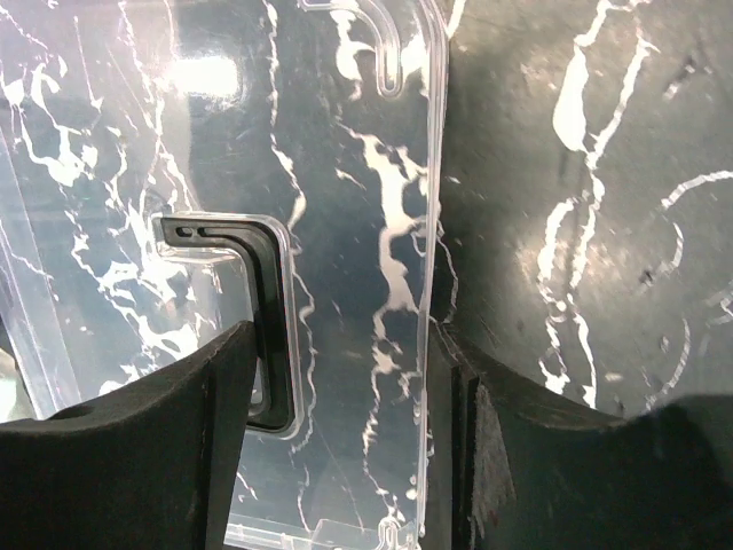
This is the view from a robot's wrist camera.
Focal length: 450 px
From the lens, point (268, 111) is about 15.0 centimetres away.
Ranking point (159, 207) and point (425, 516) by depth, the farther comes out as point (425, 516).
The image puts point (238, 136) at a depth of 15.5 centimetres.
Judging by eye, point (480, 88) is 13.5 centimetres from the camera.
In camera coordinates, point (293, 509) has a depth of 21.9 centimetres.
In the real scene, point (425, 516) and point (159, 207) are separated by 17.5 centimetres, point to point.
